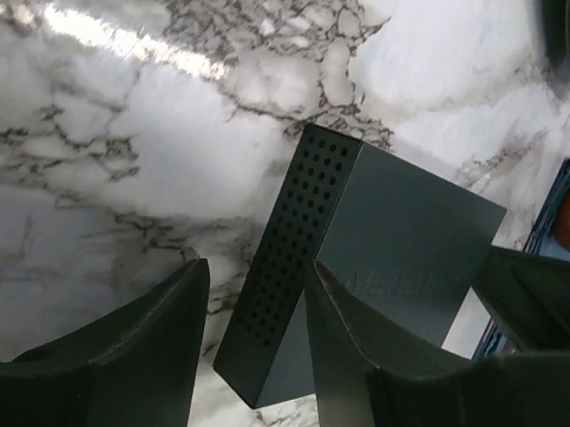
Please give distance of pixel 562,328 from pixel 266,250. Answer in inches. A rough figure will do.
I get 8 inches.

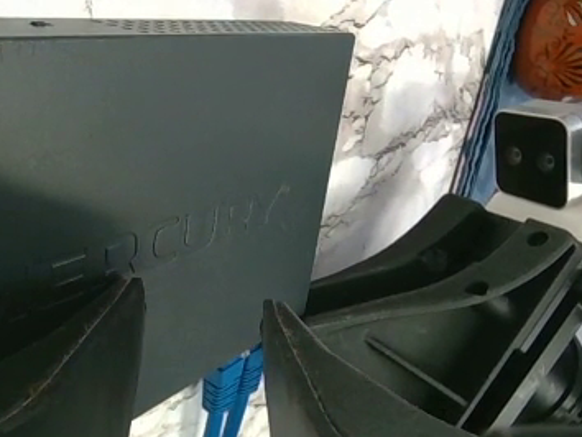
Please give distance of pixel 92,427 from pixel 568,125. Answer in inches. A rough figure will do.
I get 9 inches.

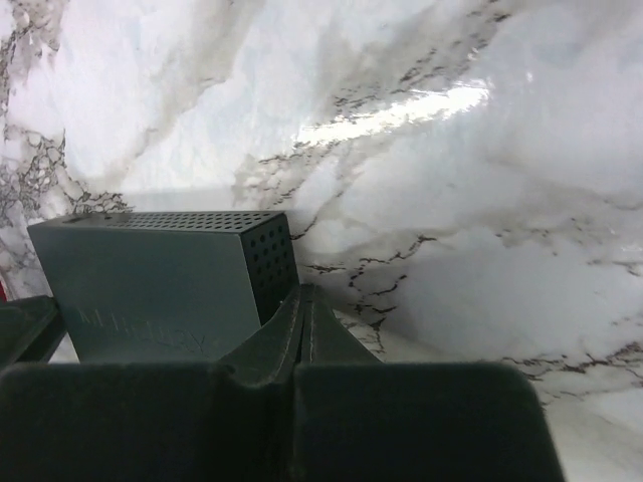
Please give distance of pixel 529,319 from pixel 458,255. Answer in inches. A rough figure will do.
I get 1 inch.

